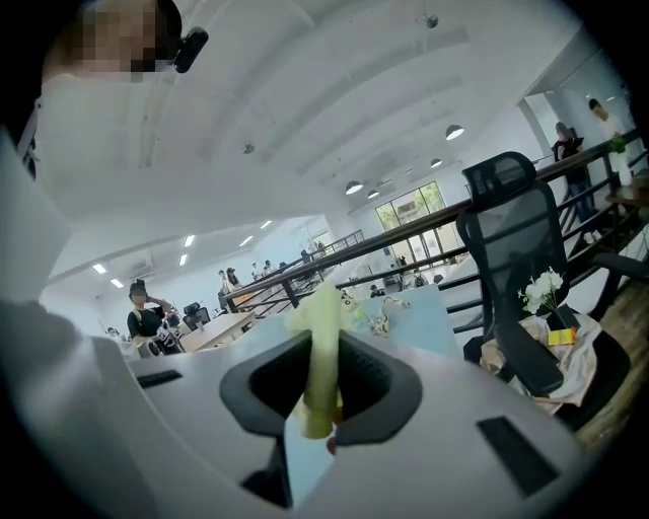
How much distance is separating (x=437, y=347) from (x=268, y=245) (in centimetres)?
603.1

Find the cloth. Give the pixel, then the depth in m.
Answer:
[321,344], 0.089 m

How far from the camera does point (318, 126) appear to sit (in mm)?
2884

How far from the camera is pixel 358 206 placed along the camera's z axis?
6302 millimetres

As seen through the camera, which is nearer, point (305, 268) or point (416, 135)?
point (305, 268)

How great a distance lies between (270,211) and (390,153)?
4523 mm

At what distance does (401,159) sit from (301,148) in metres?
3.628

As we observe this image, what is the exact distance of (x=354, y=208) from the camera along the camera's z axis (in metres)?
6.274

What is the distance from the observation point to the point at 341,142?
365.5cm

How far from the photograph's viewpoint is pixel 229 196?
270.8cm

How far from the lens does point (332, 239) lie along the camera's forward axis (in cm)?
542.3

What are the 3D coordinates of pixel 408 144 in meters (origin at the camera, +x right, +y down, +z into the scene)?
(2.882, -3.705, 4.094)

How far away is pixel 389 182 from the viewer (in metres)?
5.441

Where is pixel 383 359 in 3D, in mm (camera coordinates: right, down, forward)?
(28, 50, 60)

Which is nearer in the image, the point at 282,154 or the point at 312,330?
the point at 312,330

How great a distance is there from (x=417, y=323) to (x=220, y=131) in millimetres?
3439

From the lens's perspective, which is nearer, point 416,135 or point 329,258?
point 329,258

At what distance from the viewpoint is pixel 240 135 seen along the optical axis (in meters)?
2.192
